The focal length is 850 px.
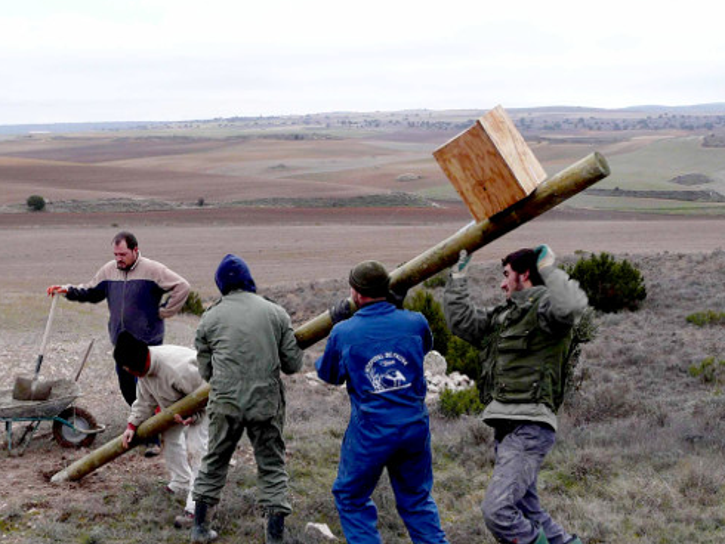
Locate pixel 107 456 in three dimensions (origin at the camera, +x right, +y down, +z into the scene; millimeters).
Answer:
(-2044, 1474, 6565)

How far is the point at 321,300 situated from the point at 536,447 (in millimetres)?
16550

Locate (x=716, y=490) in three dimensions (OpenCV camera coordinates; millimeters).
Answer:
(2800, 1741, 6926)

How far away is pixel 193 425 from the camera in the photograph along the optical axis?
646 centimetres

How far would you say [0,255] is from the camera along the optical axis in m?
33.8

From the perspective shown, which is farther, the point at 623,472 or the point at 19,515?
the point at 623,472

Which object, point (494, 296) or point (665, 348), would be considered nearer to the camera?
point (665, 348)

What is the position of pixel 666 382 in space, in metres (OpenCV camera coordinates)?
(4.04, 1.49, 11.70)

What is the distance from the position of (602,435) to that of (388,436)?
4391 mm

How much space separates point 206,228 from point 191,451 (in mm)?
40395

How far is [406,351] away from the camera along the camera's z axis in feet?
16.4

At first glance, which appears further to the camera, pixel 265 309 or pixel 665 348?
pixel 665 348

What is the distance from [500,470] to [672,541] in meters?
1.91

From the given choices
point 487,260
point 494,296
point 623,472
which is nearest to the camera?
point 623,472

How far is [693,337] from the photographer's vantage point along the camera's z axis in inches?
568

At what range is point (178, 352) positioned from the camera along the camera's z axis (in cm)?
631

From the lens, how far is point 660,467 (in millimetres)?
7656

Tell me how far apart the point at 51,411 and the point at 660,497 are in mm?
5179

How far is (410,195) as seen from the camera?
216 ft

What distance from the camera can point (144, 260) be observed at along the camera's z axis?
7.48m

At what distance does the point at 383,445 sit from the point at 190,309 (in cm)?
1601

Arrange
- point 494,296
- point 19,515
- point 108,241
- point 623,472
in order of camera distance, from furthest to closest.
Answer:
point 108,241 → point 494,296 → point 623,472 → point 19,515

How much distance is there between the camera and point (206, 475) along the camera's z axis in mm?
5610
